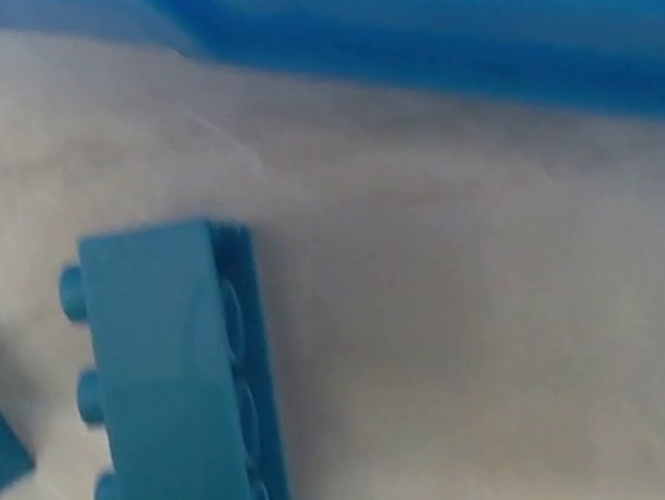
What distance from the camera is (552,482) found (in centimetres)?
12.5

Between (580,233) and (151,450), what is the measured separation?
0.251 ft

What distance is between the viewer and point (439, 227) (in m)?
0.126

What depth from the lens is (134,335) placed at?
10.1 cm

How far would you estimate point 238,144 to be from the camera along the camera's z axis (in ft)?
0.421

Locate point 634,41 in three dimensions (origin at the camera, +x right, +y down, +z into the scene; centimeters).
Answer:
(3.2, -2.2, 8.4)

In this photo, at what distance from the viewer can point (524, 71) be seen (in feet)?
0.323

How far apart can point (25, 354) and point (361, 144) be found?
0.073 meters

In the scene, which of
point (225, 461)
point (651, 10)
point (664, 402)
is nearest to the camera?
point (651, 10)

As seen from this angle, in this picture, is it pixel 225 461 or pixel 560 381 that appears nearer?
pixel 225 461

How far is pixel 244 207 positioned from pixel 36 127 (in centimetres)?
4.2

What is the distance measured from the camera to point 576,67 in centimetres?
9.7

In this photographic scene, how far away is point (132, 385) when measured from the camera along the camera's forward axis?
102 millimetres

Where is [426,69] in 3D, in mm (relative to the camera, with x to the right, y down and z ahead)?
(12, -23, 100)

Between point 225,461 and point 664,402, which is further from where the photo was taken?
point 664,402

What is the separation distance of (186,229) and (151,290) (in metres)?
0.010

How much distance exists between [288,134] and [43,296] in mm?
54

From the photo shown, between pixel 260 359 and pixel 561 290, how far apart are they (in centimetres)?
5.1

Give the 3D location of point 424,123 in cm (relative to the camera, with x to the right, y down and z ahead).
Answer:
(1.5, -2.1, 12.6)

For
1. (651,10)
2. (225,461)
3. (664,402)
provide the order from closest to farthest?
(651,10) → (225,461) → (664,402)

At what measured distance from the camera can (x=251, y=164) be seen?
128 mm

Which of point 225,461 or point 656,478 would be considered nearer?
point 225,461

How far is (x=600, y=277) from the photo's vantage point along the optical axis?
124 mm
